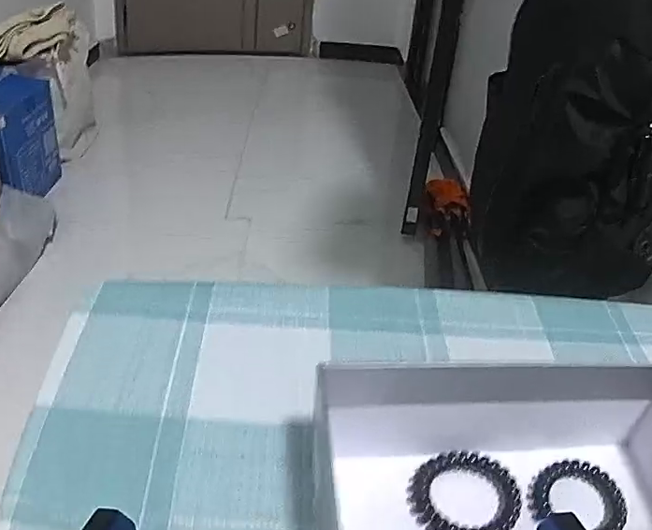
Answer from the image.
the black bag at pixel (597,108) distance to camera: 45.7 centimetres
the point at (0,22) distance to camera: 140.8 centimetres
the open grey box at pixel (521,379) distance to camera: 24.3 centimetres
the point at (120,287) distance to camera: 35.7 centimetres
